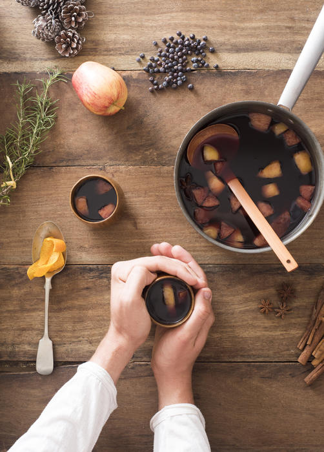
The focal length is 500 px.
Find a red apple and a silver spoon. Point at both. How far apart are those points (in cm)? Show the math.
Red apple: pixel (99, 88), depth: about 65.1 cm
Silver spoon: pixel (46, 340), depth: about 69.5 cm
Difference across the image: about 34.7 cm
Depth difference = 69.5 - 65.1 = 4.4 cm
Distance = sqrt(difference across the image^2 + depth difference^2) = sqrt(34.7^2 + 4.4^2) = 35.0 cm
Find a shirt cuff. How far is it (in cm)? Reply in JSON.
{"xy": [175, 412], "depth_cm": 64.8}
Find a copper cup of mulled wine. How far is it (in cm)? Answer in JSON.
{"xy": [96, 199], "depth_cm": 67.0}
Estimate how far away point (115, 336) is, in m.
0.656
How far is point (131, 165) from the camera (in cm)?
69.8
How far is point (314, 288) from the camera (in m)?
0.691
